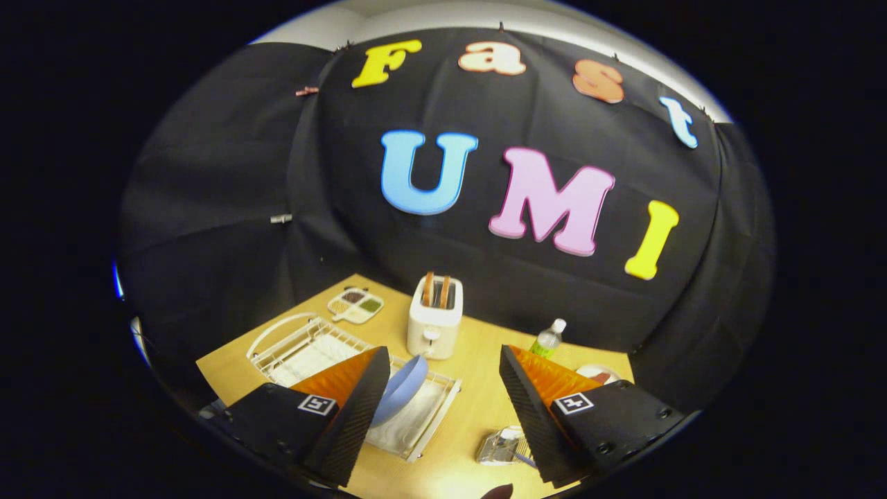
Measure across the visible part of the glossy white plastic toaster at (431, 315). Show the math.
True size ≈ 11.8 cm
Opposite edges: (409, 310), (460, 322)
Size in pixels = √((460 - 409)² + (322 - 310)²) = 52 px
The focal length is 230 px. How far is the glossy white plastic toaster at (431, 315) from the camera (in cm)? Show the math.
Depth = focal length × true size / size in pixels = 230 × 11.8 / 52 = 52.2 cm
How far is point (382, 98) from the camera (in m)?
0.62
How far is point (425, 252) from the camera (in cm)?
78.8
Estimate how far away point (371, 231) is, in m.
0.82
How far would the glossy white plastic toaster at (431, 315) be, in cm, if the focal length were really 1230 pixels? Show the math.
Depth = focal length × true size / size in pixels = 1230 × 11.8 / 52 = 279.1 cm
